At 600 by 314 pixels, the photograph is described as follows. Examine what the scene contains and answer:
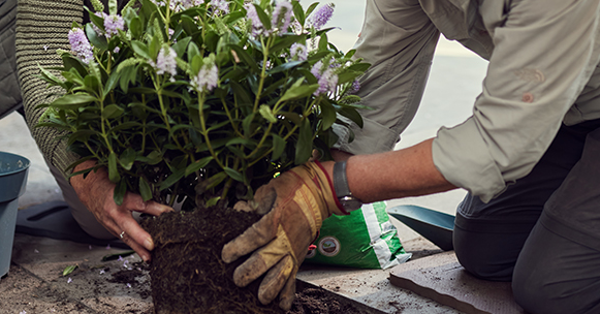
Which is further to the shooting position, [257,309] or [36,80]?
[36,80]

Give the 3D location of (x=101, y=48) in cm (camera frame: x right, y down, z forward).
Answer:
(-37, -20, 180)

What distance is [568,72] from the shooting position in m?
1.57

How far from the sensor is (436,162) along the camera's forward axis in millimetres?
1690

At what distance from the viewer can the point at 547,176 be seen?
84.8 inches

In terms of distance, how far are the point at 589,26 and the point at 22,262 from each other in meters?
1.55

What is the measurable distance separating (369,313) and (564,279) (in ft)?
1.41

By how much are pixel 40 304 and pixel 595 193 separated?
123cm

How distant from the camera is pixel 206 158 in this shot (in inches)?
69.8

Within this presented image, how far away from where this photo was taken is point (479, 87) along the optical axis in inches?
158

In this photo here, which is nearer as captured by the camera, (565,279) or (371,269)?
(565,279)

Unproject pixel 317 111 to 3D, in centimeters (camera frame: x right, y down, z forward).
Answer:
(3, -9, 187)

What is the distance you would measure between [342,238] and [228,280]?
21.2 inches

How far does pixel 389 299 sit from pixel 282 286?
1.27 feet

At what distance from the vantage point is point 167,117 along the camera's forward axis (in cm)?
176

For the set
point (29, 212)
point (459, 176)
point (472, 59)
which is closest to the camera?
point (459, 176)

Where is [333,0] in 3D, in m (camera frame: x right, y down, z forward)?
(0.22, -1.06, 6.42)

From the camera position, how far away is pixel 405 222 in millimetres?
2471

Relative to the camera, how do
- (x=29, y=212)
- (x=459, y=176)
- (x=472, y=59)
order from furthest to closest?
(x=472, y=59) → (x=29, y=212) → (x=459, y=176)

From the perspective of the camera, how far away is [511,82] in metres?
1.60

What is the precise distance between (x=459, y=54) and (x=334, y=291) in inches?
115

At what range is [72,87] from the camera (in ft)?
5.96

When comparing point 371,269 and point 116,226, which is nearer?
point 116,226
